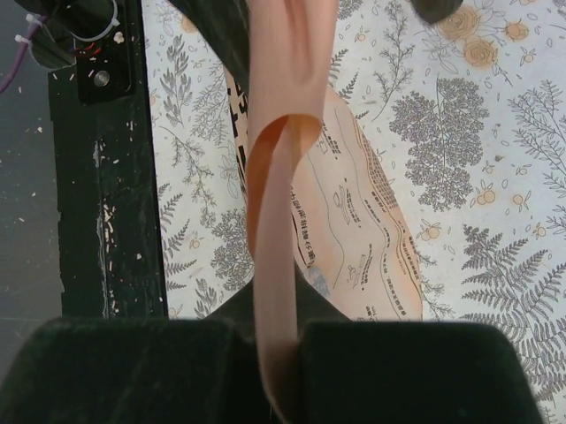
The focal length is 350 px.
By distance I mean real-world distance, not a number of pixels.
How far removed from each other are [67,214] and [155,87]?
175 mm

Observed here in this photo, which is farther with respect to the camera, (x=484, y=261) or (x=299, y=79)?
(x=484, y=261)

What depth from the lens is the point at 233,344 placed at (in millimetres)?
39

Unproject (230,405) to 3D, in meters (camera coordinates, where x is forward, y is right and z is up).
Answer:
(0.039, -0.006, -0.022)

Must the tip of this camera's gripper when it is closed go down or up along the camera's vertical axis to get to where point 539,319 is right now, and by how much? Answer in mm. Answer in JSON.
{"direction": "down", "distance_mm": 70}

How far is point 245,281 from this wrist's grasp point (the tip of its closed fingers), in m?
0.204

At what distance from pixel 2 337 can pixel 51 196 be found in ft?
0.547

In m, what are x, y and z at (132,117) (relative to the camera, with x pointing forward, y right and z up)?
(0.398, -0.174, 0.113)

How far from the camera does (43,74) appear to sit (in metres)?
0.426

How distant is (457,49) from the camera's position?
1.112 ft

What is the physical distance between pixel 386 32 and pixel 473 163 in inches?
6.34

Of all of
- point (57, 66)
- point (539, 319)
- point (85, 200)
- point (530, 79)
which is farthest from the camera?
point (57, 66)

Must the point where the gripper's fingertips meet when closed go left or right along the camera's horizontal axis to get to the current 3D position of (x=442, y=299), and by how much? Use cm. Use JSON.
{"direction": "right", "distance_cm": 14.5}

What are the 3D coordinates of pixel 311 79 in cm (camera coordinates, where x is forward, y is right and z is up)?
(6.0, 0.5, 2.4)

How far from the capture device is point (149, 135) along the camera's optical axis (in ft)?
1.281

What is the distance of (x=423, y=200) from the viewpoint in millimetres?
325

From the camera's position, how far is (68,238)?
38.8 centimetres

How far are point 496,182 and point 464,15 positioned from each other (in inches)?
6.76

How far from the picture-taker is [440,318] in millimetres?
309

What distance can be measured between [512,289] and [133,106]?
1.417 feet

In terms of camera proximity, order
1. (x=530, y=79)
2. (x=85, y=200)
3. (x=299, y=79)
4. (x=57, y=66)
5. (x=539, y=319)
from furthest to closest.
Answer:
(x=57, y=66) → (x=85, y=200) → (x=530, y=79) → (x=539, y=319) → (x=299, y=79)

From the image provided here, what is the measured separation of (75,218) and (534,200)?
0.468 metres

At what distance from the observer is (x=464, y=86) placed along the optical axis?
33.3 cm

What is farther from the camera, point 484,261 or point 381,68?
point 381,68

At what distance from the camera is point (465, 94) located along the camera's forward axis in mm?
332

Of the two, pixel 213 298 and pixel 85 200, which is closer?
pixel 213 298

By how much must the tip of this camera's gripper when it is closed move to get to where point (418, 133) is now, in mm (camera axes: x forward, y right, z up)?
(185, 132, 99)
